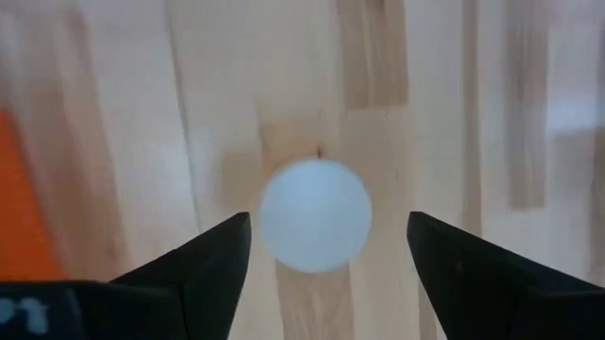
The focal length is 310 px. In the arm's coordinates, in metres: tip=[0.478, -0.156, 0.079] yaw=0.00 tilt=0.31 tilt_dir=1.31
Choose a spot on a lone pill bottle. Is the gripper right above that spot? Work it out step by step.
Lone pill bottle: at (315, 216)
Going straight down, the gripper lands at: (328, 219)
Gap right in the image ≈ -0.005 m
Gap up in the image ≈ 0.001 m
Image right, in the arm's axes = (cos(yaw), sin(yaw)) = (cos(0.00), sin(0.00)) = (1.000, 0.000)
Image up, in the arm's axes = (-sin(yaw), cos(yaw)) = (0.000, 1.000)
Move = gap right × image right + gap up × image up = -0.005 × (1.000, 0.000) + 0.001 × (0.000, 1.000) = (-0.005, 0.001) m
Target = tip + move = (0.478, -0.156) + (-0.005, 0.001) = (0.473, -0.155) m
Length of the move = √((-0.005)² + 0.001²) = 0.005 m
Lined up (within 0.02 m)? 0.005 < 0.02, so yes
